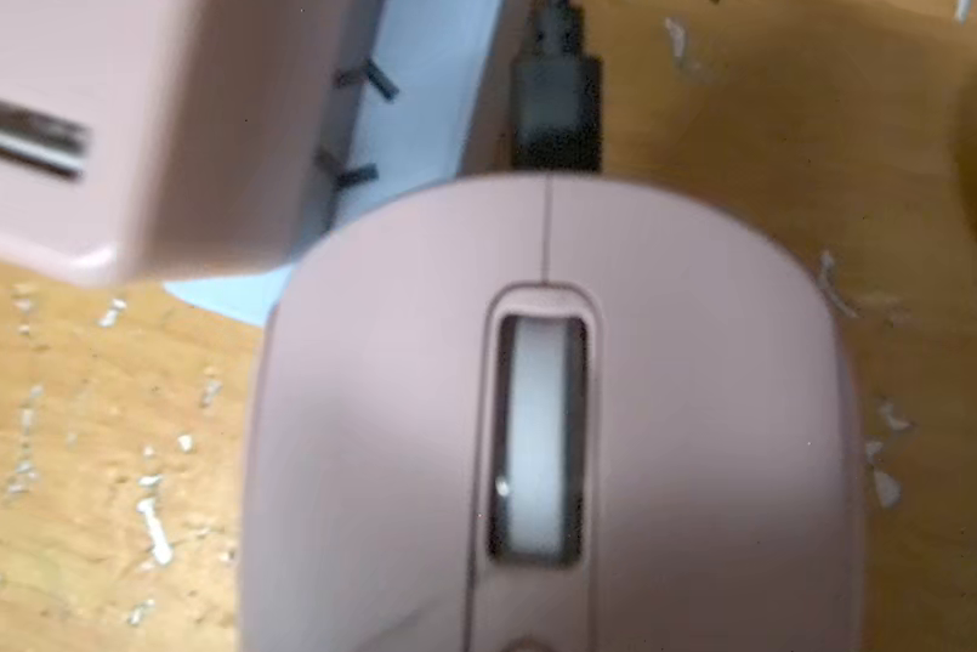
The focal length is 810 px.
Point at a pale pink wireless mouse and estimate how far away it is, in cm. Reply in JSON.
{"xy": [547, 582], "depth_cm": 6.5}
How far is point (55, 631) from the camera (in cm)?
15.4
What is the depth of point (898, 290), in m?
0.13
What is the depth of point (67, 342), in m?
0.15
